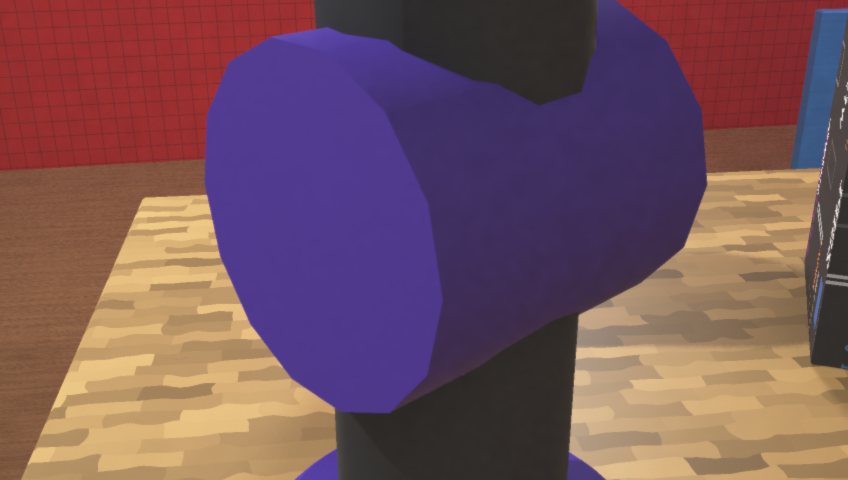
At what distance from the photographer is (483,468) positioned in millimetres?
191

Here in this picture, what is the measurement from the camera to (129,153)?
335.8cm

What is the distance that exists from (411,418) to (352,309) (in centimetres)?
3.3

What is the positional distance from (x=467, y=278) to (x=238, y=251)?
0.06m

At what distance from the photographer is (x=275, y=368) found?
361 mm

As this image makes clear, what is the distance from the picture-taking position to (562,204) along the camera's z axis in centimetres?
16.4

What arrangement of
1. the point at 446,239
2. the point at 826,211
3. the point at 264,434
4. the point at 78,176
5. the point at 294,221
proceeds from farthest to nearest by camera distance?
the point at 78,176 → the point at 826,211 → the point at 264,434 → the point at 294,221 → the point at 446,239

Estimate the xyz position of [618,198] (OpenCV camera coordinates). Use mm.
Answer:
(36, -8, 175)

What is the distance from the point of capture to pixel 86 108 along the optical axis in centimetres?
327.0

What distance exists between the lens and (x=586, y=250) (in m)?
0.17

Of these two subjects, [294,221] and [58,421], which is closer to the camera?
[294,221]

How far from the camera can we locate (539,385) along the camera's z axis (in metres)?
0.19

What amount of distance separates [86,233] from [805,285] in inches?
103.92

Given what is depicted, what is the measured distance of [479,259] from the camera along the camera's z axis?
5.98 inches

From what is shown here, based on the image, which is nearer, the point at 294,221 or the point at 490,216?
the point at 490,216

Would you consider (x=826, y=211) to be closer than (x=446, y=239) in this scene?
No

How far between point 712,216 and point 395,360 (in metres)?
0.38

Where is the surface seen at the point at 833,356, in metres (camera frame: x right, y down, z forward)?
(0.155, 0.044, 0.358)

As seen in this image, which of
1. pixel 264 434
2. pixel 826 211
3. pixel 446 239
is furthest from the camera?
pixel 826 211

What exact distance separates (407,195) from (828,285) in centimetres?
25.3

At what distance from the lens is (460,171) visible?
5.88 inches

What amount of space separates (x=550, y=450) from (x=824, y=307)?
0.20 metres

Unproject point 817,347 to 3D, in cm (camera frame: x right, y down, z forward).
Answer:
(15.0, 4.1, 35.8)
